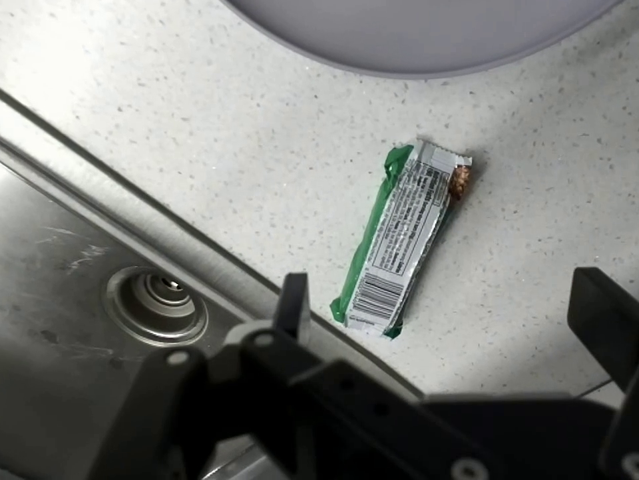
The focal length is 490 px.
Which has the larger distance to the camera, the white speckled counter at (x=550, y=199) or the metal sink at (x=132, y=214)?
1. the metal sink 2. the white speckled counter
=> 1
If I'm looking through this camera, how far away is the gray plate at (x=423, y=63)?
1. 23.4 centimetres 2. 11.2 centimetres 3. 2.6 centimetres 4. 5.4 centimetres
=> 1
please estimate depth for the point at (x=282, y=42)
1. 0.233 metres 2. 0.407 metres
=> 1
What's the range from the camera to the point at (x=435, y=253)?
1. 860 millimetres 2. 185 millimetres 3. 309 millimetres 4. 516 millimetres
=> 3
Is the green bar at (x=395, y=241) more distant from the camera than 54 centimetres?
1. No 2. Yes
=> 1
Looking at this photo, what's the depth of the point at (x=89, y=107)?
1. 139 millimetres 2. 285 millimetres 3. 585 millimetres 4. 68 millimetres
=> 2
